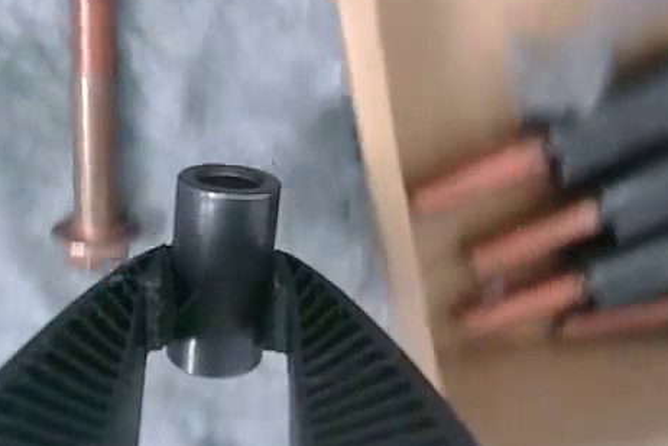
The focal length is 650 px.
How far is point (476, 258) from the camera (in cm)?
16.0
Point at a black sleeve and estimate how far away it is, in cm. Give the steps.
Pixel: (227, 216)
Edge pixels: (225, 165), (225, 377)
Size in pixels = 377 − 165 = 212 px
True size ≈ 3.8 cm
Depth = focal length × true size ÷ size in pixels = 650 × 3.8 ÷ 212 = 11.7 cm
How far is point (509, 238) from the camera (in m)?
0.155
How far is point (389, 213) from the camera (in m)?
0.116
